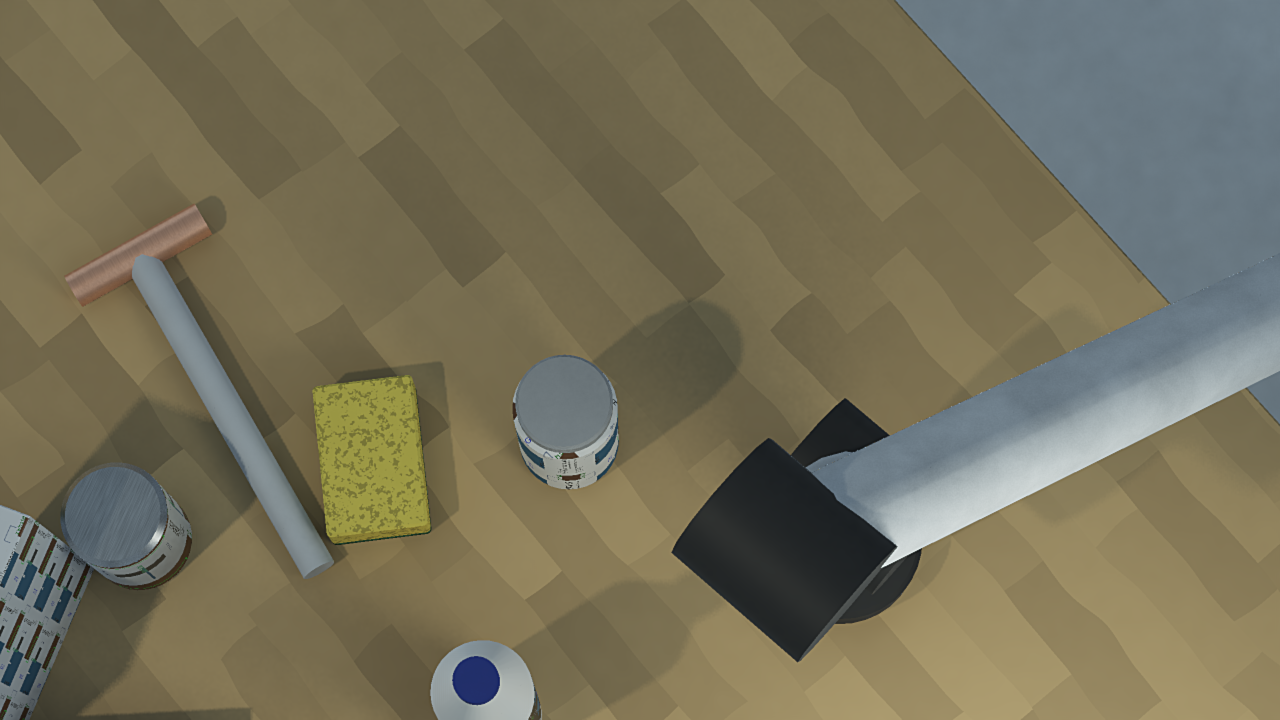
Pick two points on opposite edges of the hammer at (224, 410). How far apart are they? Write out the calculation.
True size ~ 29.0 cm
Opposite edges: (129, 239), (316, 574)
Size in the image = sqrt((316 - 129)**2 + (574 - 239)**2) = 384 px
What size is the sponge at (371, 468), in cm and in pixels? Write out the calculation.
True size ~ 11.6 cm
Opposite edges: (362, 381), (380, 539)
Size in the image = sqrt((380 - 362)**2 + (539 - 381)**2) = 159 px
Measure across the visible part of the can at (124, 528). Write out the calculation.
True size ~ 7.1 cm
Opposite edges: (89, 564), (163, 490)
Size in the image = sqrt((163 - 89)**2 + (564 - 490)**2) = 105 px
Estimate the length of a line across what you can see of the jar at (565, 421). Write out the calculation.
True size ~ 7.1 cm
Opposite edges: (515, 424), (617, 419)
Size in the image = sqrt((617 - 515)**2 + (424 - 419)**2) = 102 px
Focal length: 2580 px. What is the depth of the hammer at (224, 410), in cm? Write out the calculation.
Distance = focal length * true size / size in the image = 2580 * 29.0 / 384 = 194.8 cm
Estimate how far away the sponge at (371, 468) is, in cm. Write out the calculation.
Distance = focal length * true size / size in the image = 2580 * 11.6 / 159 = 188.2 cm
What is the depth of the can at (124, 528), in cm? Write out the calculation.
Distance = focal length * true size / size in the image = 2580 * 7.1 / 105 = 174.5 cm
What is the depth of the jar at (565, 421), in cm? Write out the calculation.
Distance = focal length * true size / size in the image = 2580 * 7.1 / 102 = 179.6 cm
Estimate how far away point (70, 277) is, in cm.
191.1
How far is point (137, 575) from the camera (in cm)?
181.9
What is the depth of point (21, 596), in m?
1.73
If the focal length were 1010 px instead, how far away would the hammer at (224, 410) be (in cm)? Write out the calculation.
Distance = focal length * true size / size in the image = 1010 * 29.0 / 384 = 76.3 cm
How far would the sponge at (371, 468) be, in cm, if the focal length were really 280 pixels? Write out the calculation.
Distance = focal length * true size / size in the image = 280 * 11.6 / 159 = 20.4 cm
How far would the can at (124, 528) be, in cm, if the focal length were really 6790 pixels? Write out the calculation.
Distance = focal length * true size / size in the image = 6790 * 7.1 / 105 = 459.1 cm
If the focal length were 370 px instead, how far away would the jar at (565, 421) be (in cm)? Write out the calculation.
Distance = focal length * true size / size in the image = 370 * 7.1 / 102 = 25.8 cm
